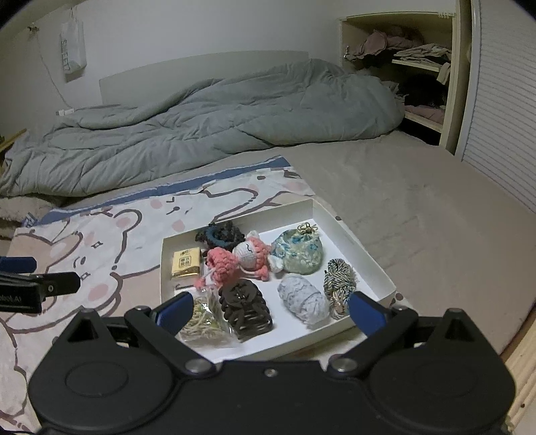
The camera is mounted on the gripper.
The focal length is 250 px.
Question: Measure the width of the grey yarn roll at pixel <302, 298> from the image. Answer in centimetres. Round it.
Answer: Roughly 5 cm.

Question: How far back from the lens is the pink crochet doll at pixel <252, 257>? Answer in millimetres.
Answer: Roughly 394 mm.

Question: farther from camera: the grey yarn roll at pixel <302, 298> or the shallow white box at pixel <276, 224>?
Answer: The shallow white box.

